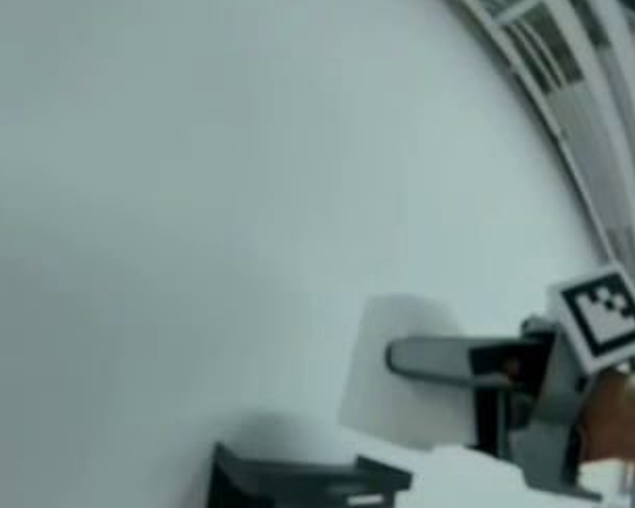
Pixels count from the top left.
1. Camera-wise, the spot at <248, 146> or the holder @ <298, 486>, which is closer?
the holder @ <298, 486>
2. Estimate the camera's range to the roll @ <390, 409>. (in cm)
19.8cm
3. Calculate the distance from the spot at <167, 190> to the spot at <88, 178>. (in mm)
71mm
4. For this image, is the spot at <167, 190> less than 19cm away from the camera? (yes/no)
no
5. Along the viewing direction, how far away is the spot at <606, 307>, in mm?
153mm
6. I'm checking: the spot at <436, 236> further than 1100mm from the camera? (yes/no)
no
